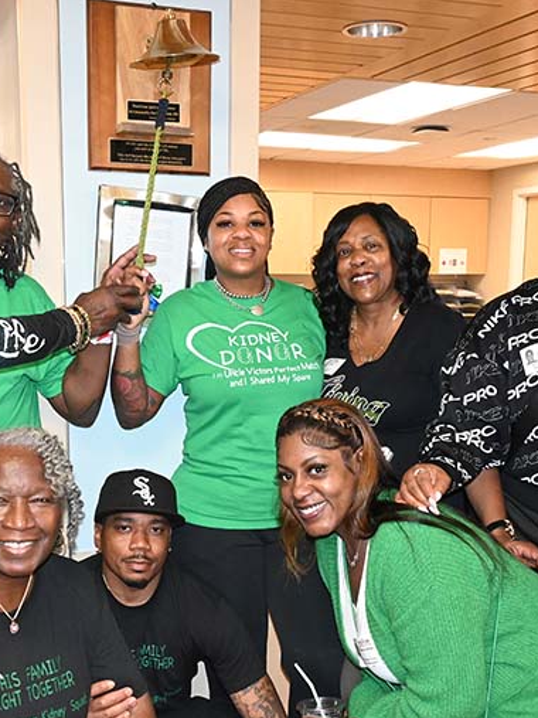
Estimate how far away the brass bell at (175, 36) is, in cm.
215.8
